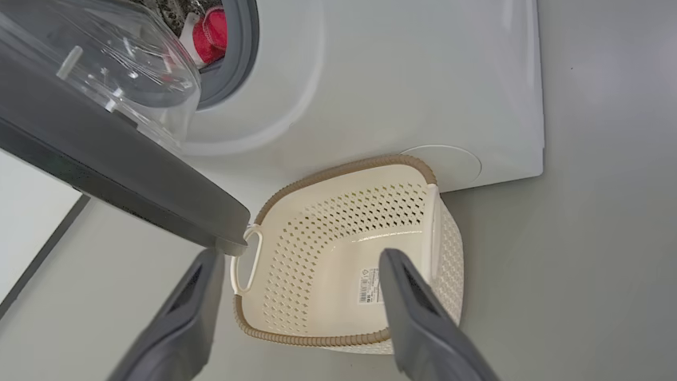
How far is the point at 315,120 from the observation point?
1.501ft

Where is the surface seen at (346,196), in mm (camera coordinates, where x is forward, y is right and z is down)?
(565, 10, 8)

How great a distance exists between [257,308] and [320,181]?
0.20 meters

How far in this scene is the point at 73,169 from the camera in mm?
165

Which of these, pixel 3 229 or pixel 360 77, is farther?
pixel 3 229

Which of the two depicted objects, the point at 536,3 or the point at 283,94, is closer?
the point at 283,94

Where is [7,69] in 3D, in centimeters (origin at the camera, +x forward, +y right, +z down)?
(14.1, -13.3, -4.9)

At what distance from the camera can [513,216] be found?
50.9 cm

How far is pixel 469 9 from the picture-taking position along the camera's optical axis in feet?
1.09

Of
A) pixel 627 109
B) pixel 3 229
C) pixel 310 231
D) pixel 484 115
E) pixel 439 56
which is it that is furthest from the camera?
pixel 3 229

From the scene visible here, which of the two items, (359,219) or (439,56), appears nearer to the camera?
(439,56)

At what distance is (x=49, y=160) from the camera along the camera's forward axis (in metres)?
0.15

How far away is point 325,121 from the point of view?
1.500 ft

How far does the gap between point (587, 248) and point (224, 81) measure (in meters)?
0.43

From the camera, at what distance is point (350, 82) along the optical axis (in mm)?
395

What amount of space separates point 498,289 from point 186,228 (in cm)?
38.9

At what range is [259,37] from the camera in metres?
0.38

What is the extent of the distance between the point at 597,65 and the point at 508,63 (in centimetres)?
21.2

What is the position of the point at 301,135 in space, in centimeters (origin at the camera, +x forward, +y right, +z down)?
(48.7, -4.6, -6.8)

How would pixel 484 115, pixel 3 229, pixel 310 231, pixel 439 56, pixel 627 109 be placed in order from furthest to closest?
1. pixel 3 229
2. pixel 310 231
3. pixel 627 109
4. pixel 484 115
5. pixel 439 56

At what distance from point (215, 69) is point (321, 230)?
0.969 feet

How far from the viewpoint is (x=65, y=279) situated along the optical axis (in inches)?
51.95

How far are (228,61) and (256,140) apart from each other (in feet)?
0.43
